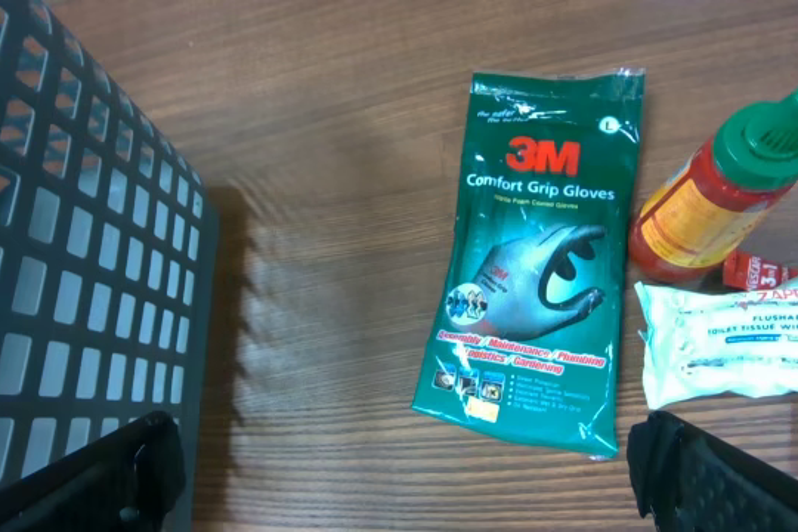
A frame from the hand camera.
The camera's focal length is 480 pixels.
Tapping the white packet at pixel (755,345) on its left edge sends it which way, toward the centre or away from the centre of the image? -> away from the centre
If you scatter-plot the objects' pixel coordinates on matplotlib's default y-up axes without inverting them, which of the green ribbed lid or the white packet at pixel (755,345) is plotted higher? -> the white packet
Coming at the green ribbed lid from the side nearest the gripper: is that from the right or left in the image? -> left
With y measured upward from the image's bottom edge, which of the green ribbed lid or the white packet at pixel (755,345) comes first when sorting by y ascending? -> the white packet
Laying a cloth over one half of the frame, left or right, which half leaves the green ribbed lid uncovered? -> left
